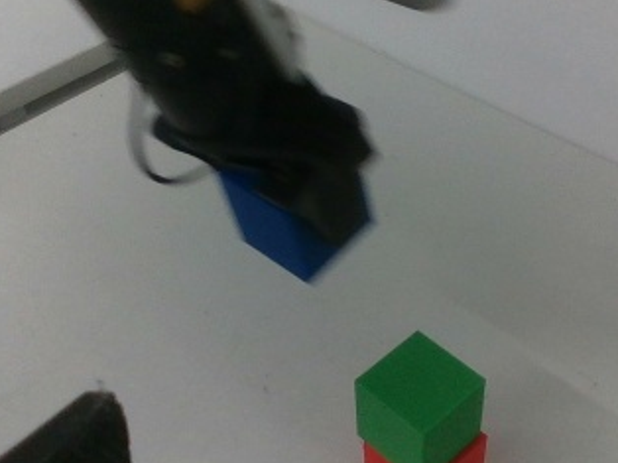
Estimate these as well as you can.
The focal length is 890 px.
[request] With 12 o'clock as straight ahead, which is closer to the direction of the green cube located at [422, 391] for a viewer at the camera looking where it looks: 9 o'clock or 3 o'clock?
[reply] 3 o'clock
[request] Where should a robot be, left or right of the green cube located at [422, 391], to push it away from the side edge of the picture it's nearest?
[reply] Right
